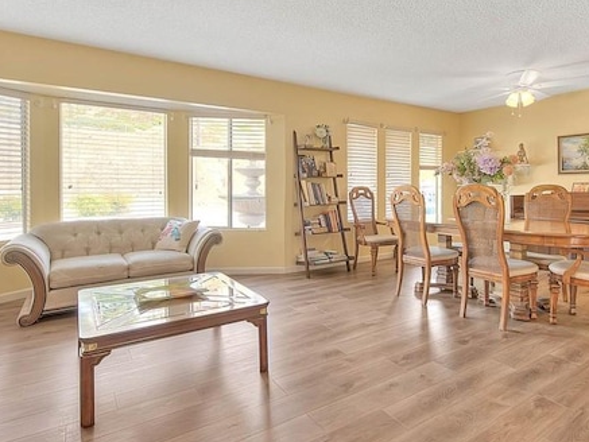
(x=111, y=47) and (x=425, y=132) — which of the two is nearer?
(x=111, y=47)

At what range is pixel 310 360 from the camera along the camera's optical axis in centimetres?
242

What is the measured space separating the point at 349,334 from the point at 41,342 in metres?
2.31

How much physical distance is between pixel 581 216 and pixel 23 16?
6295mm

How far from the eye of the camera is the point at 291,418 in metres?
1.80

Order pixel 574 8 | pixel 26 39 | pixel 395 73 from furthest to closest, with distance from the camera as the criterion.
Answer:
pixel 395 73 → pixel 26 39 → pixel 574 8

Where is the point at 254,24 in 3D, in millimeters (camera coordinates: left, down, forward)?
(347, -1731, 3229)

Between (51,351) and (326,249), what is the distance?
11.6ft

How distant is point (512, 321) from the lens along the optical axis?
9.84 feet

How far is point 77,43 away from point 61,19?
582 mm

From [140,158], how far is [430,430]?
13.8 feet

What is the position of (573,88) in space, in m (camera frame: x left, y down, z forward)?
(-3.89, -1.85, 4.83)

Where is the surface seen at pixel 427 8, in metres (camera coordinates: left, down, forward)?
(-1.07, -1.70, 2.84)

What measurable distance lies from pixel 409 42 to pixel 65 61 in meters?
3.43

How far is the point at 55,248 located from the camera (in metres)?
3.84

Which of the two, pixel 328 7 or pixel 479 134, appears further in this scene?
pixel 479 134

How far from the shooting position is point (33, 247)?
10.7 feet

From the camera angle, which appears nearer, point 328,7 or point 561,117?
point 328,7

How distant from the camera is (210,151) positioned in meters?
4.91

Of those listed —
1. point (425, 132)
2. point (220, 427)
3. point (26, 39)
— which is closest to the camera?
point (220, 427)

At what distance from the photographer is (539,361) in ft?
7.50

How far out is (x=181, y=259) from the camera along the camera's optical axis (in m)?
3.88

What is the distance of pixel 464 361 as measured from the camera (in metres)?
2.31
